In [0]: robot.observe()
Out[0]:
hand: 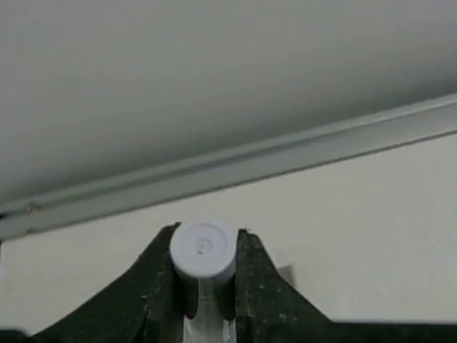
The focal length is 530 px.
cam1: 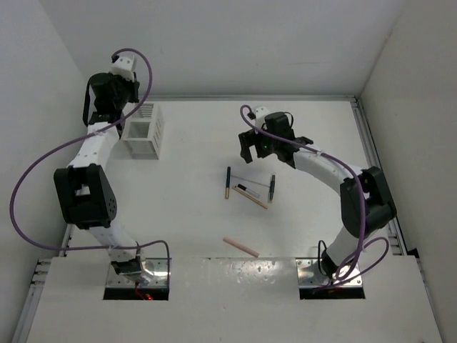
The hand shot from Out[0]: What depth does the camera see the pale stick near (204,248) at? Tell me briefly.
The pale stick near (204,248) sits 122 mm from the camera.

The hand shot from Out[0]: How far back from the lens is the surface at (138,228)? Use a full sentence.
From where the picture was taken, the surface at (138,228) is about 476 mm away.

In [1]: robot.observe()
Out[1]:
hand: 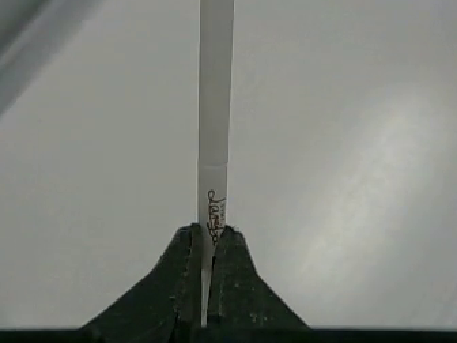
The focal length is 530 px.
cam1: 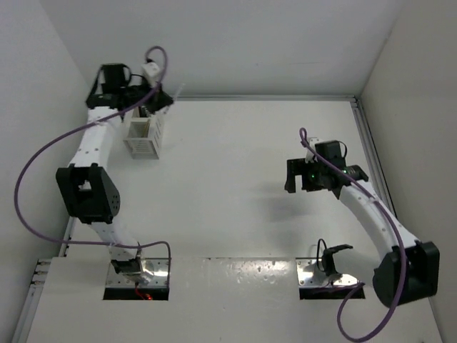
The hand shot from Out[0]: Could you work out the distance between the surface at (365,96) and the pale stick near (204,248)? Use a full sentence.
In the real scene, the surface at (365,96) and the pale stick near (204,248) are separated by 417 mm, point to point.

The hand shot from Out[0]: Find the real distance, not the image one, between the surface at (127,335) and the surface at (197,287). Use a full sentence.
Measured point to point, the surface at (127,335) and the surface at (197,287) are 45 mm apart.

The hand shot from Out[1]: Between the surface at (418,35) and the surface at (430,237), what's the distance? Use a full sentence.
In the real scene, the surface at (418,35) and the surface at (430,237) are separated by 183 mm, point to point.

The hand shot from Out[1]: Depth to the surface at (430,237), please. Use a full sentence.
Along the camera's viewing axis, the surface at (430,237) is 414 mm out.

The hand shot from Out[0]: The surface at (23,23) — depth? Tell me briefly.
The surface at (23,23) sits 390 mm from the camera.

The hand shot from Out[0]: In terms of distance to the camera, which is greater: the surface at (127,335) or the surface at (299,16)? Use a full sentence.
For the surface at (127,335) versus the surface at (299,16), the deeper object is the surface at (299,16).

